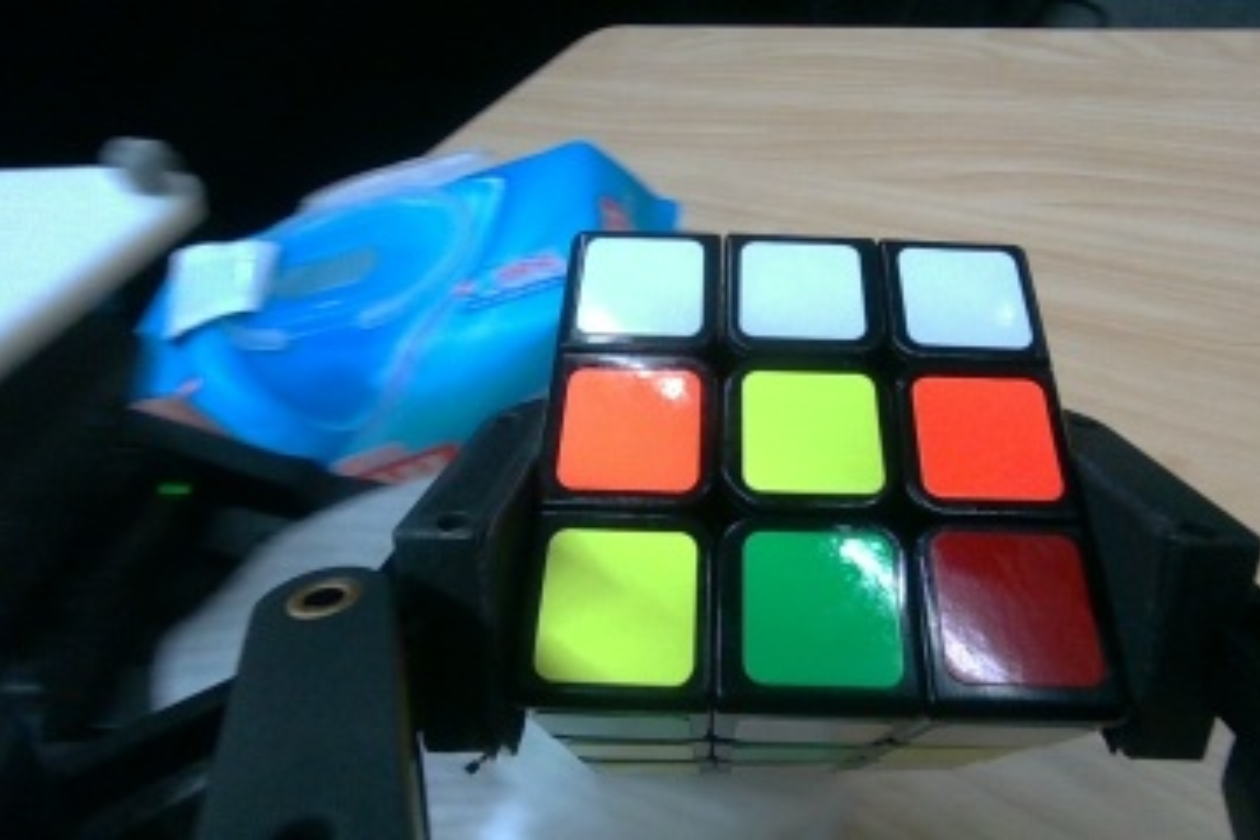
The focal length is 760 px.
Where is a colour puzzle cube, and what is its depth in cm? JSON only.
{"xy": [817, 589], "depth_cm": 7.7}
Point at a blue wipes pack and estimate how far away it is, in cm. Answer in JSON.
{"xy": [348, 334], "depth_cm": 25.9}
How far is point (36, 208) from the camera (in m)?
0.094
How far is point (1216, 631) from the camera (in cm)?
6.8
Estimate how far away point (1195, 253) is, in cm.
26.1
